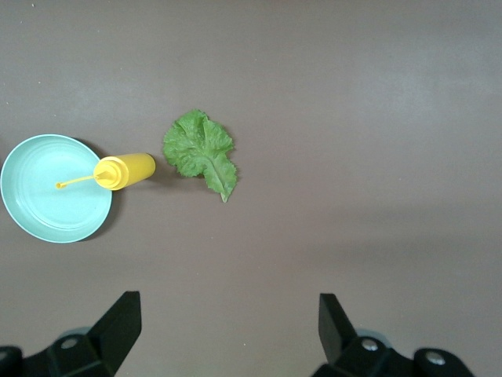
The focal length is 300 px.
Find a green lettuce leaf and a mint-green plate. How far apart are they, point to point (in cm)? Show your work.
Green lettuce leaf: pixel (198, 143), depth ≈ 54.2 cm
Mint-green plate: pixel (65, 215), depth ≈ 56.7 cm
Offset in the image plane ≈ 28.7 cm
Depth offset = 56.7 − 54.2 = 2.5 cm
Total distance = √(offset in the image plane² + depth offset²) = √(28.7² + 2.5²) = 28.8 cm
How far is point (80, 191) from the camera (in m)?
0.561
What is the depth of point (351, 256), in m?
0.587
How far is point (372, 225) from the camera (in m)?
0.577
